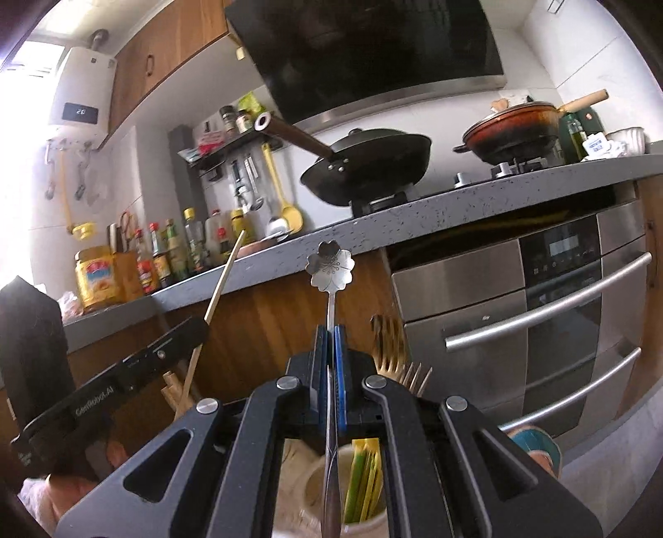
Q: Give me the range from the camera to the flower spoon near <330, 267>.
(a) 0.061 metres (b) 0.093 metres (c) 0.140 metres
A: (c)
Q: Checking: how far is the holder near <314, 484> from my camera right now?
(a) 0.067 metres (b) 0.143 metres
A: (b)
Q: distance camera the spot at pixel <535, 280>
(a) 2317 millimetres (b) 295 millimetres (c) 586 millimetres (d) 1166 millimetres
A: (b)
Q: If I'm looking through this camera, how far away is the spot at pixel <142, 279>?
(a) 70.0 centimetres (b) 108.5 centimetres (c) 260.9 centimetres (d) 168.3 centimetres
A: (a)
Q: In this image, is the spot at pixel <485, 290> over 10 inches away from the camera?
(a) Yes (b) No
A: (a)
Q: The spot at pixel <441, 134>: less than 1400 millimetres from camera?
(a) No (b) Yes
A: (b)
